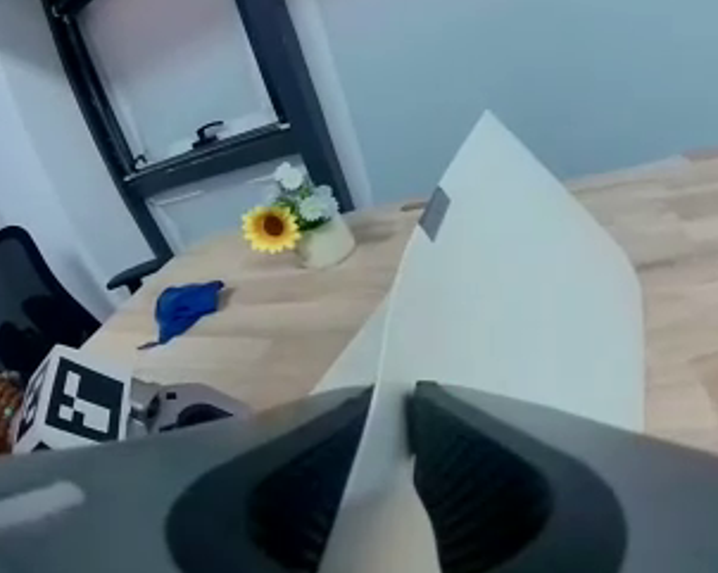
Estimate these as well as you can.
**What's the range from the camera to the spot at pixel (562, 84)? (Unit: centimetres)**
I'd estimate 76.0cm.

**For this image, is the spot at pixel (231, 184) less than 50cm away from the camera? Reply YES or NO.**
NO

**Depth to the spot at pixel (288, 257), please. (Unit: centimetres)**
The depth is 71.4cm.

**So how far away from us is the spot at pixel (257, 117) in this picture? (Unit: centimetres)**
108.4cm from the camera.

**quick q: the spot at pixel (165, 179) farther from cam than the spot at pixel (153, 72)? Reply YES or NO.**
YES

